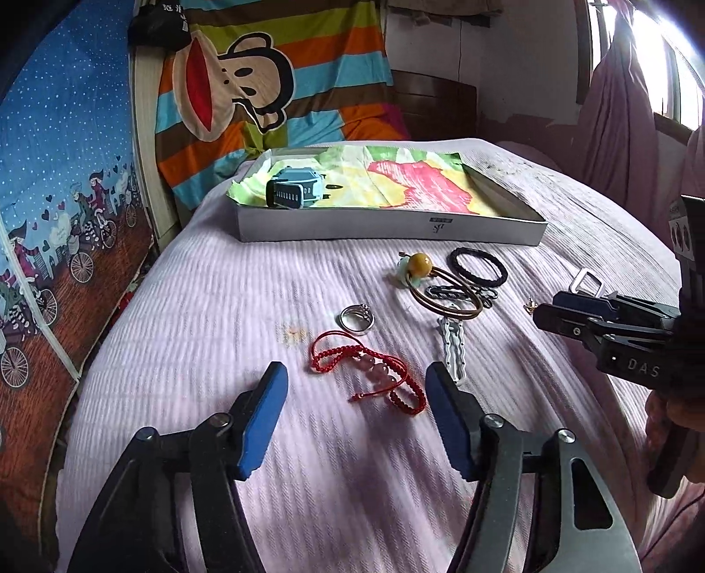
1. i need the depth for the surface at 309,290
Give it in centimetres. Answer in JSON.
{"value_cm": 17.8}
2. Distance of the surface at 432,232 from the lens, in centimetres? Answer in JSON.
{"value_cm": 24.2}
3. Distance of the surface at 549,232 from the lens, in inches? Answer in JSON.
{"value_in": 11.7}
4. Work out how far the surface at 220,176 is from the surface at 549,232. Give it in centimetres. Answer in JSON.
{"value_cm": 122.9}
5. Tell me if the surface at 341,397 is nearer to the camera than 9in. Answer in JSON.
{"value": true}
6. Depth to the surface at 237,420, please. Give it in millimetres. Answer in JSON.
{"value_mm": 73}
